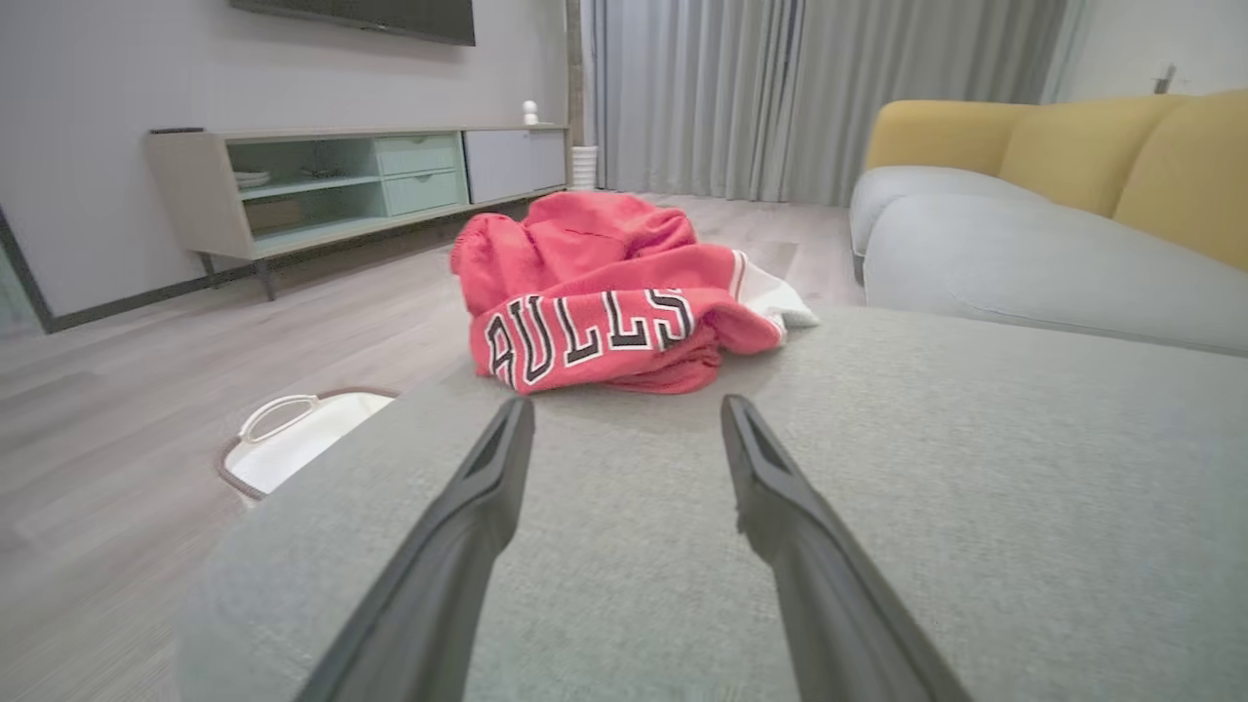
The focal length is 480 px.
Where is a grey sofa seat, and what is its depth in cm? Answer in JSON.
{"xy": [1020, 454], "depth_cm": 24.6}
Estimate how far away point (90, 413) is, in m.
0.950
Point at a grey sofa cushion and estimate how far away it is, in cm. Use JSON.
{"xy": [994, 259], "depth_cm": 70.6}
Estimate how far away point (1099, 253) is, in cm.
71.7
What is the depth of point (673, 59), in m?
3.421
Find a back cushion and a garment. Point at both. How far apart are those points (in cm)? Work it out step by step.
Back cushion: pixel (1076, 142), depth ~ 151.9 cm
Garment: pixel (608, 303), depth ~ 29.6 cm
Difference in the image plane ~ 169.1 cm
Depth difference = 151.9 - 29.6 = 122.3 cm
Total distance = sqrt(difference in the image plane**2 + depth difference**2) = sqrt(169.1**2 + 122.3**2) = 208.7 cm
